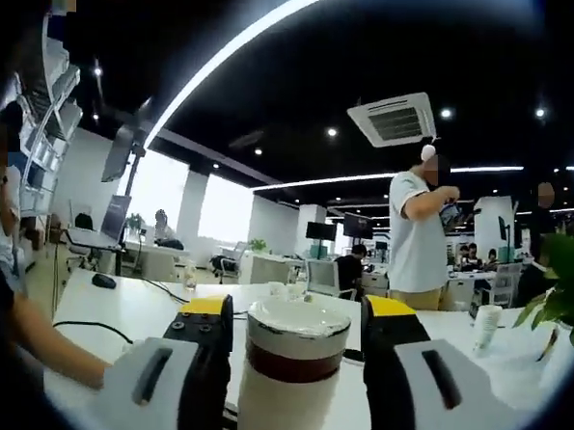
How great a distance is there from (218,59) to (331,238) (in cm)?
356.9

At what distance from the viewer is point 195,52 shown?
1642 mm

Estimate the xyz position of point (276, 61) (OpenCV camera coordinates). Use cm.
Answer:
(-13.8, -175.3, 183.8)

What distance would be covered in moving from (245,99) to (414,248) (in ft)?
9.142

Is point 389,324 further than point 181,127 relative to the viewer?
No

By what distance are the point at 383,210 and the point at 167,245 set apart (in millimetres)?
5263

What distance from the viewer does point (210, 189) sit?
4.806 m

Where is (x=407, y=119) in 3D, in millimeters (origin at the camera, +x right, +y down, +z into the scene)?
(1428, -1132, 1911)

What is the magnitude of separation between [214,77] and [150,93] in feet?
3.940

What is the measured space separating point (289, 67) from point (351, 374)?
261.1cm

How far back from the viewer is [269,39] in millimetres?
1526

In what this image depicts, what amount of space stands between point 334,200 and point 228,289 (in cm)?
500.6

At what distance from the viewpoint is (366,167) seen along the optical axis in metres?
3.916

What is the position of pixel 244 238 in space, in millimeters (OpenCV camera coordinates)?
(-1132, 633, 5338)

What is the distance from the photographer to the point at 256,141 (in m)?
3.646

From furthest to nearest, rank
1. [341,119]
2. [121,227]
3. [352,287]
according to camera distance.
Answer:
[341,119]
[352,287]
[121,227]

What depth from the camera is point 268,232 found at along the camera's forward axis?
5.746 metres

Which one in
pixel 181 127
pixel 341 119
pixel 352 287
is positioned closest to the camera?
pixel 352 287

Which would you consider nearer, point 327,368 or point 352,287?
point 327,368

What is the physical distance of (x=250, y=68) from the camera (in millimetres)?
1979

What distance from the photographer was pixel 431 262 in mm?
789

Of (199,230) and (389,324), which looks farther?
(199,230)

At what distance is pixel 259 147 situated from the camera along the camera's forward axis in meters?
3.848
